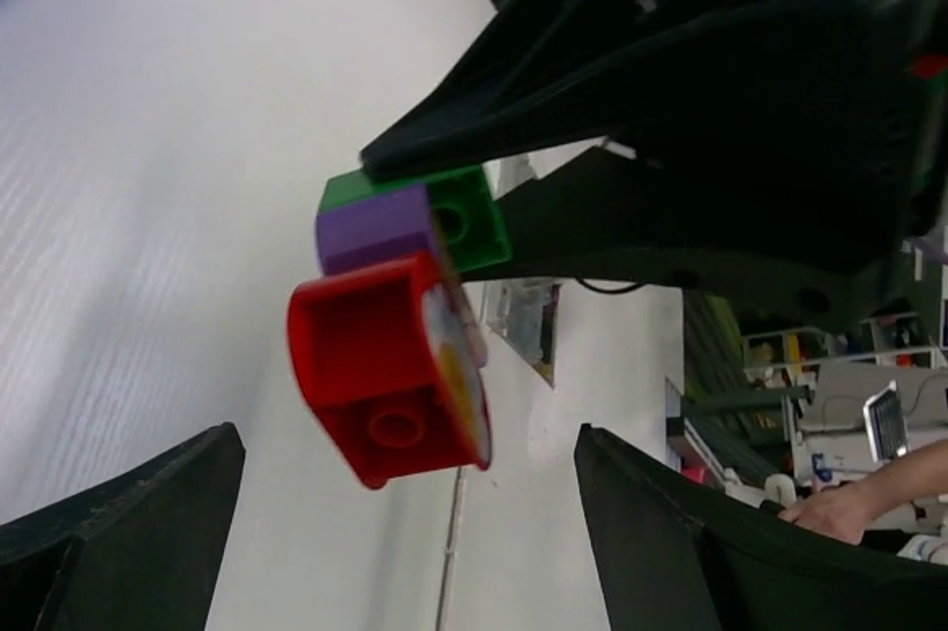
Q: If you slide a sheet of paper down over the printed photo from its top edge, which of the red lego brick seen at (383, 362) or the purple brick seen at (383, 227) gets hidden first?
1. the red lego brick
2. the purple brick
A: 2
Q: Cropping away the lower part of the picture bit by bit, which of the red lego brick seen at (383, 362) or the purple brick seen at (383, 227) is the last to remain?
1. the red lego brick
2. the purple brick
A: 2
